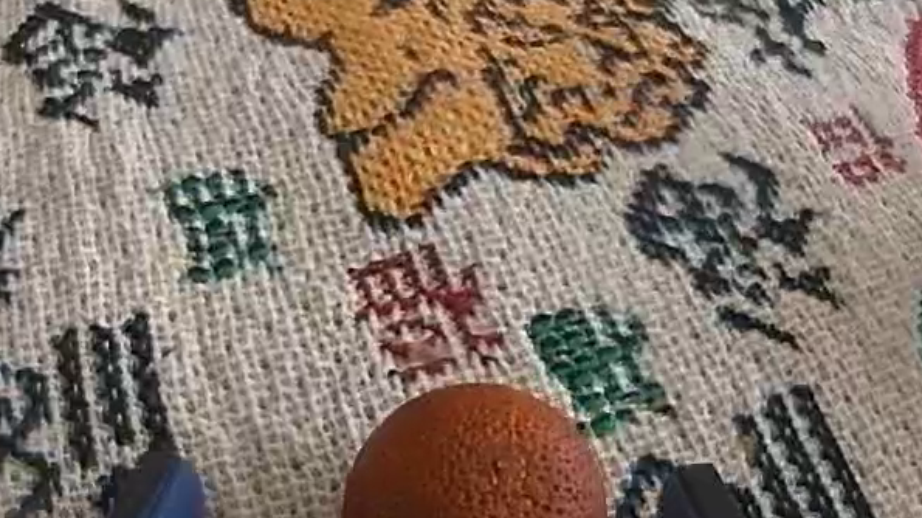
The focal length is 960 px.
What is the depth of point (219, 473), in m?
0.126
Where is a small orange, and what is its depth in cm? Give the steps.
Location: (476, 515)
Endpoints: (338, 517), (609, 517)
Apparent span = 609 - 338 = 271 px
True span: about 3.1 cm
Depth = focal length * true span / apparent span = 960 * 3.1 / 271 = 11.0 cm
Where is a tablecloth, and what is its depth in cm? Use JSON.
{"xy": [473, 14], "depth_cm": 18.6}
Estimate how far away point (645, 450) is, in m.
0.133
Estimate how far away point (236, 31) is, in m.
0.180
